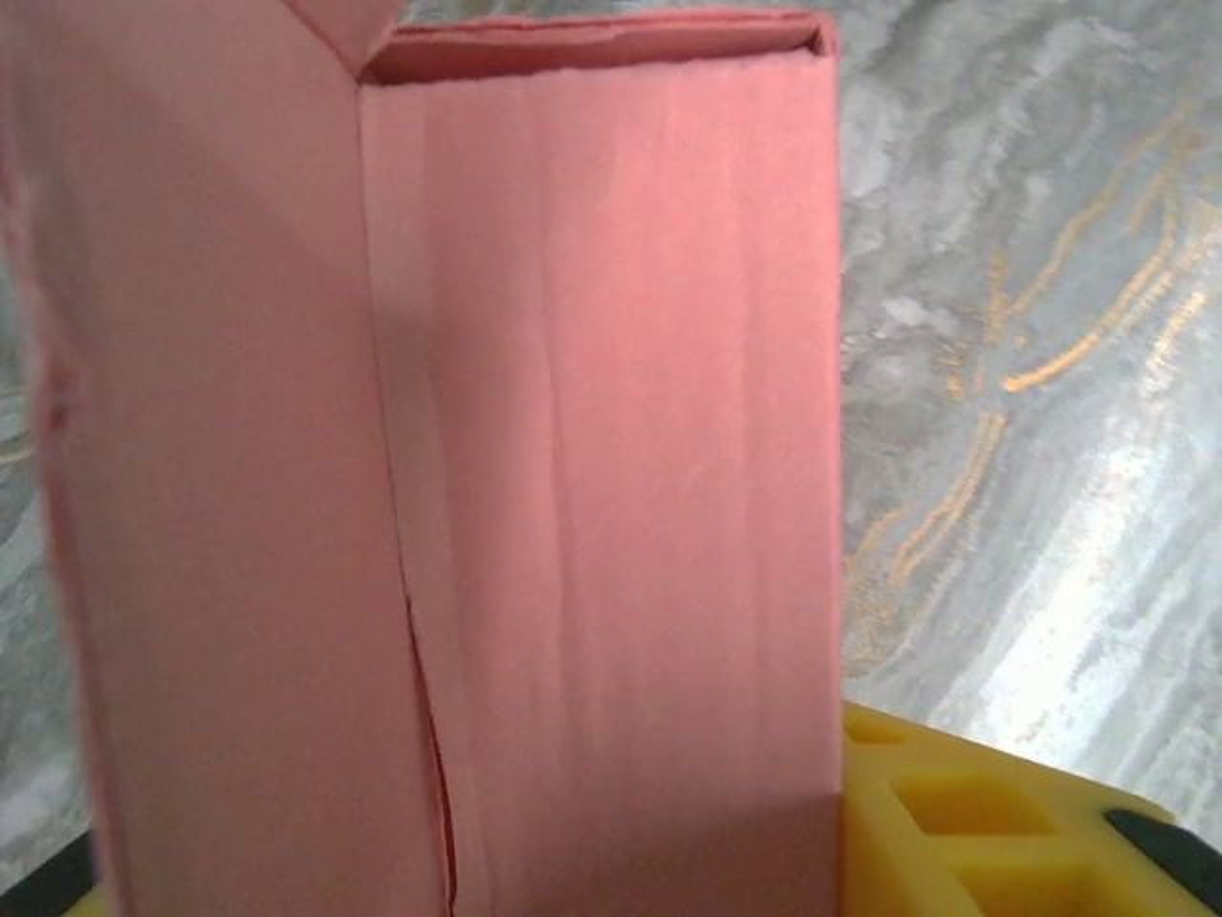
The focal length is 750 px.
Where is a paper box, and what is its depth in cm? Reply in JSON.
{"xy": [434, 377], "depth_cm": 5.8}
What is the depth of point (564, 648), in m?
0.060
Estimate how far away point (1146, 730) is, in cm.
16.8
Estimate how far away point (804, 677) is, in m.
0.061
